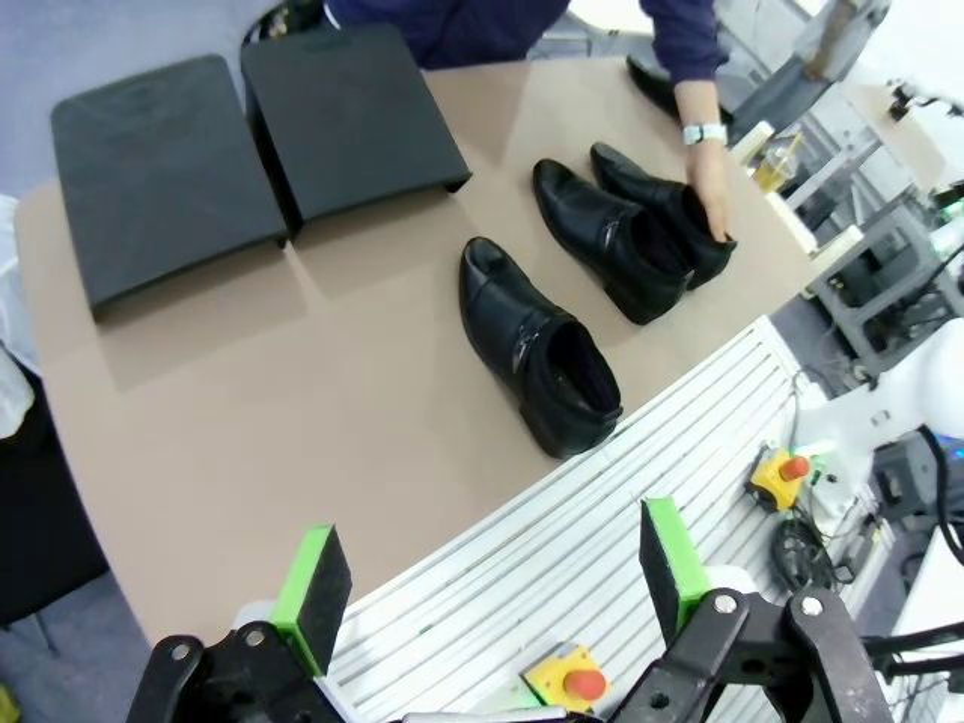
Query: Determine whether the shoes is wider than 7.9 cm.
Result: Yep.
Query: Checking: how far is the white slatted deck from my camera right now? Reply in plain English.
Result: In camera coordinates, the white slatted deck has a depth of 71.8 cm.
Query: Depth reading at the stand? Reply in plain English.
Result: The stand sits 56.2 cm from the camera.
